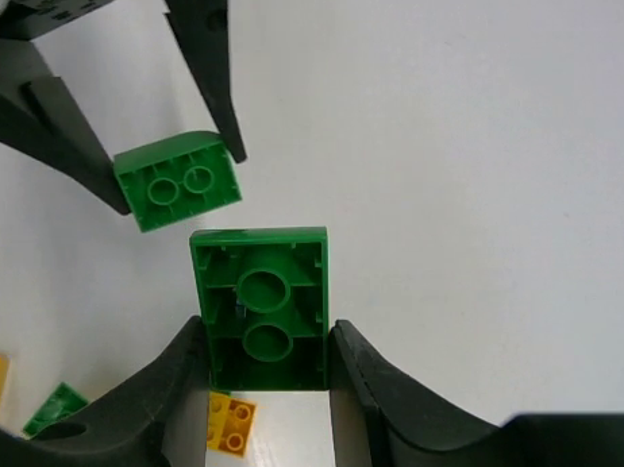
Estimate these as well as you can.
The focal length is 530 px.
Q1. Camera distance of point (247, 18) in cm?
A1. Looking through the camera, point (247, 18) is about 44 cm away.

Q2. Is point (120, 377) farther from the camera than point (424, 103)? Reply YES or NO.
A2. NO

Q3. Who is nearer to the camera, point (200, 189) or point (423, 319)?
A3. Between point (423, 319) and point (200, 189), the nearer to the camera turns out to be point (200, 189).

